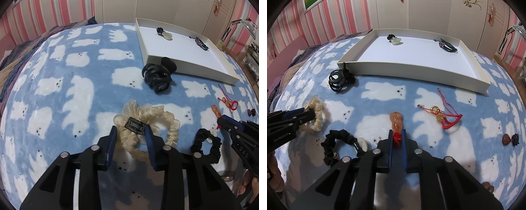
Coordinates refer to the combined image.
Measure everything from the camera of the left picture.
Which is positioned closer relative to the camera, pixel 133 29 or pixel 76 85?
pixel 76 85

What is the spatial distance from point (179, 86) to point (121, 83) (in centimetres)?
10.7

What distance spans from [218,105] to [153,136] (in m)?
0.18

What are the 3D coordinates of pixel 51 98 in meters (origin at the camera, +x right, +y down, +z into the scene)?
(-0.132, -0.010, 0.140)

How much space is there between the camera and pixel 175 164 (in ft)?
0.19

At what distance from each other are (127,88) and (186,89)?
0.361 feet

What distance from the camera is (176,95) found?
16.4 centimetres

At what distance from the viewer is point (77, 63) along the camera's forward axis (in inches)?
7.02

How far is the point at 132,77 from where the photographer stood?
0.17m

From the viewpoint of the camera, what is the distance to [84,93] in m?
0.15

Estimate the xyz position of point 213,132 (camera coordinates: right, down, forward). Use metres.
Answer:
(0.144, 0.048, 0.130)

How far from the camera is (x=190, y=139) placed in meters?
0.13

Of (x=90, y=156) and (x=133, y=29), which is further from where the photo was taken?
(x=133, y=29)

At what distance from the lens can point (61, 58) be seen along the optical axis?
0.610 ft

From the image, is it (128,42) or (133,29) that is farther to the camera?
(133,29)

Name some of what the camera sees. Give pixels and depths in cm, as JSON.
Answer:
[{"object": "cream scrunchie", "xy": [148, 112], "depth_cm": 12.5}]

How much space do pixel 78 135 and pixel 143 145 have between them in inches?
3.32

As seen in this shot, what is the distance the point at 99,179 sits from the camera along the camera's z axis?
0.10m
